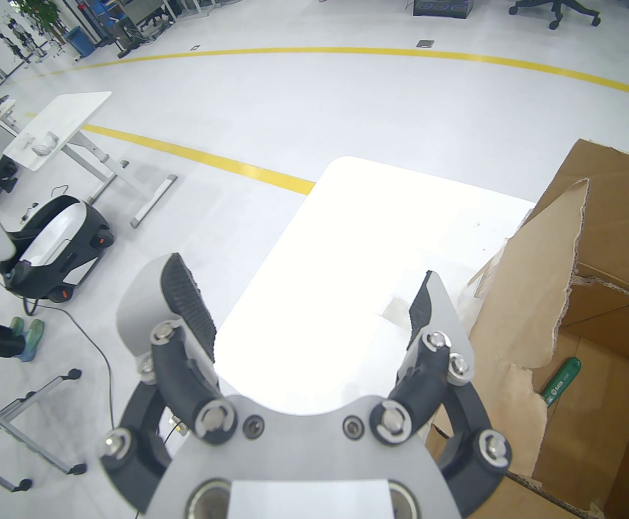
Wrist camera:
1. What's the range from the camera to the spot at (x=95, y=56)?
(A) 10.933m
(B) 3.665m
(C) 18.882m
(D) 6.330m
B
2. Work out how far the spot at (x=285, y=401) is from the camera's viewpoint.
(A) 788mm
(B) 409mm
B
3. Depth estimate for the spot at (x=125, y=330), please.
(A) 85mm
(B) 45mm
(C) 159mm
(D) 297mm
A
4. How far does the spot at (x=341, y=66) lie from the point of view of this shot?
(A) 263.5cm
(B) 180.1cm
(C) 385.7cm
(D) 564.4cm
B
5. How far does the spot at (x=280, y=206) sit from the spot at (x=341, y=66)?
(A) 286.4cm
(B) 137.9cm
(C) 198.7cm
B
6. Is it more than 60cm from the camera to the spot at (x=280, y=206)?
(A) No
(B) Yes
B
